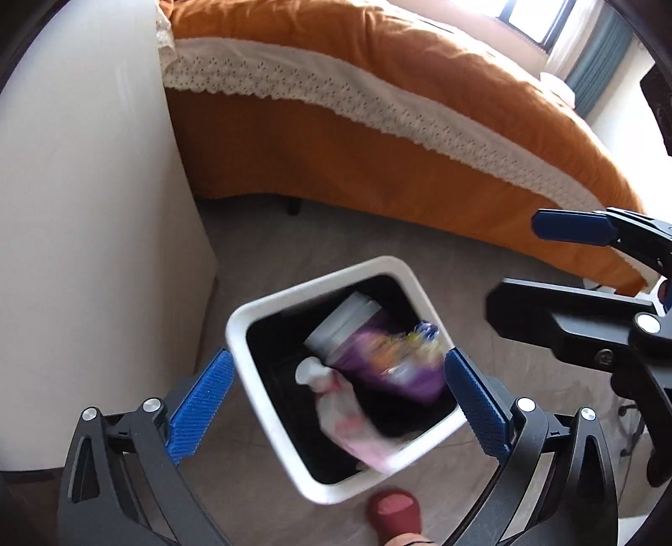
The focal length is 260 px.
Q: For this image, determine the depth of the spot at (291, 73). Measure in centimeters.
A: Somewhere near 26 cm.
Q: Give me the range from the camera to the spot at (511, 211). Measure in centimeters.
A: Maybe 44 cm.
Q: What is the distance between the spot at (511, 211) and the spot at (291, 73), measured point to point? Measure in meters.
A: 0.49 m
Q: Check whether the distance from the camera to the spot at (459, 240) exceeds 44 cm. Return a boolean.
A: True
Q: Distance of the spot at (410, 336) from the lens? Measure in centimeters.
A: 25 cm from the camera.
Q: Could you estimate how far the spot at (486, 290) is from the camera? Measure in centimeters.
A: It's about 65 cm away.
